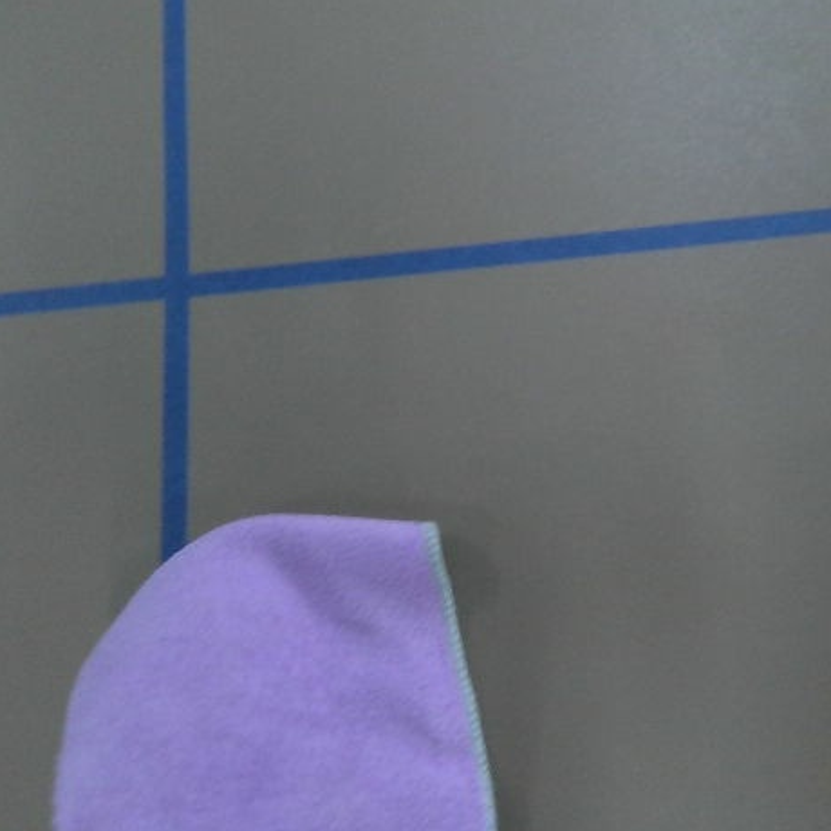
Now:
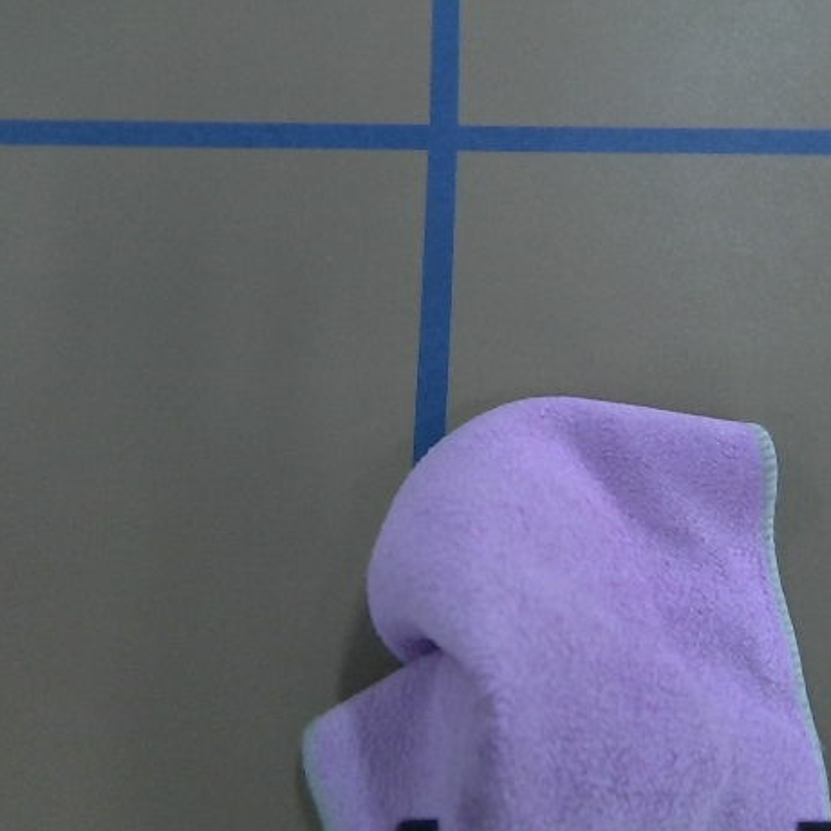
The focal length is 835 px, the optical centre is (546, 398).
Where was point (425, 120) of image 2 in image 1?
[156, 272]
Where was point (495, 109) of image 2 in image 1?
[220, 252]
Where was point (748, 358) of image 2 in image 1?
[446, 454]
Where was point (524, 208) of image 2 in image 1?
[249, 341]
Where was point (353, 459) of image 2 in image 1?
[118, 582]
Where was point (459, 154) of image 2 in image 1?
[192, 301]
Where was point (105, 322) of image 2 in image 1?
out of view
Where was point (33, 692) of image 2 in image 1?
out of view
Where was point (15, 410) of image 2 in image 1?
out of view
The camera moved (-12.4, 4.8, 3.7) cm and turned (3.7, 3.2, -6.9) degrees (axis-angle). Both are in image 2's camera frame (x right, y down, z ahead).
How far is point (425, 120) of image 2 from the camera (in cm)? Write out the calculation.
In image 1: (156, 272)
Lens distortion: small
Corrected for the turn = (156, 272) rotated by (-3.7, -3.2, 6.9) degrees = (117, 274)
Disparity in x = 117 - 425 = -308 px
Pixels from centre = 117 - 546 = -429 px
Depth = (focal length * move right - pixels from centre * move ahead) / disparity = (835 * (-12.4) - (-429) * 3.7) / (-308) = (-10354 - (-1587.3)) / (-308) = -8766.7 / (-308) = 28.5 cm
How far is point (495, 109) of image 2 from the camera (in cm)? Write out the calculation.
In image 1: (220, 252)
Lens distortion: small
Corrected for the turn = (220, 252) rotated by (-3.7, -3.2, 6.9) degrees = (186, 263)
Disparity in x = 186 - 495 = -309 px
Pixels from centre = 186 - 546 = -360 px
Depth = (focal length * move right - pixels from centre * move ahead) / disparity = (835 * (-12.4) - (-360) * 3.7) / (-309) = (-10354 - (-1332)) / (-309) = -9022 / (-309) = 29.2 cm
